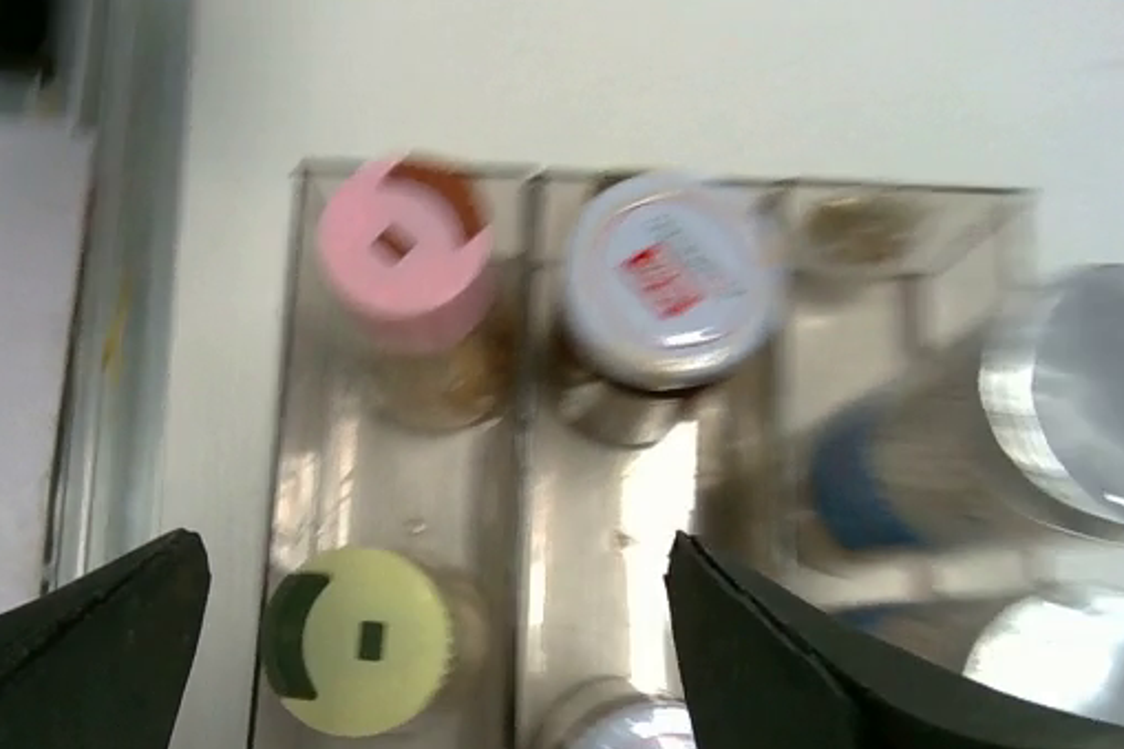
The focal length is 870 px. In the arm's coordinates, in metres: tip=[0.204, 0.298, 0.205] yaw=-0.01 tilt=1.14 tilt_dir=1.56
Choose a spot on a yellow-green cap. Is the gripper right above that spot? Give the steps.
Yellow-green cap: pixel (356, 626)
Spot straight below the gripper: (447, 592)
Gap right in the image ≈ -0.023 m
Gap up in the image ≈ -0.008 m
Image right, in the arm's axes = (cos(yaw), sin(yaw)) = (cos(-0.01), sin(-0.01)) = (1.000, -0.010)
Image up, in the arm's axes = (-sin(yaw), cos(yaw)) = (0.010, 1.000)
Move = gap right * image right + gap up * image up = -0.023 * (1.000, -0.010) + (-0.008) * (0.010, 1.000) = (-0.023, -0.008) m
Target = tip + move = (0.204, 0.298) + (-0.023, -0.008) = (0.181, 0.290) m
Distance to move = sqrt((-0.023)^2 + (-0.008)^2) = 0.024 m
Lined up (within 0.02 m)? 0.024 >= 0.02, so no
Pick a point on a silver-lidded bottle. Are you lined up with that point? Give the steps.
Silver-lidded bottle: pixel (1034, 431)
Spot straight below the gripper: (447, 592)
Gap right in the image ≈ 0.120 m
Gap up in the image ≈ 0.028 m
Image right, in the arm's axes = (cos(yaw), sin(yaw)) = (cos(-0.01), sin(-0.01)) = (1.000, -0.010)
Image up, in the arm's axes = (-sin(yaw), cos(yaw)) = (0.010, 1.000)
Move = gap right * image right + gap up * image up = 0.120 * (1.000, -0.010) + 0.028 * (0.010, 1.000) = (0.120, 0.027) m
Target = tip + move = (0.204, 0.298) + (0.120, 0.027) = (0.324, 0.325) m
Distance to move = sqrt(0.120^2 + 0.027^2) = 0.123 m
Lined up (within 0.02 m)? 0.123 >= 0.02, so no
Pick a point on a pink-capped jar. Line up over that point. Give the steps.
Pink-capped jar: pixel (407, 235)
Spot straight below the gripper: (447, 592)
Gap right in the image ≈ -0.013 m
Gap up in the image ≈ 0.095 m
Image right, in the arm's axes = (cos(yaw), sin(yaw)) = (cos(-0.01), sin(-0.01)) = (1.000, -0.010)
Image up, in the arm's axes = (-sin(yaw), cos(yaw)) = (0.010, 1.000)
Move = gap right * image right + gap up * image up = -0.013 * (1.000, -0.010) + 0.095 * (0.010, 1.000) = (-0.012, 0.095) m
Target = tip + move = (0.204, 0.298) + (-0.012, 0.095) = (0.192, 0.393) m
Distance to move = sqrt((-0.012)^2 + 0.095^2) = 0.096 m
Lined up before the move (within 0.02 m)? 0.096 >= 0.02, so no
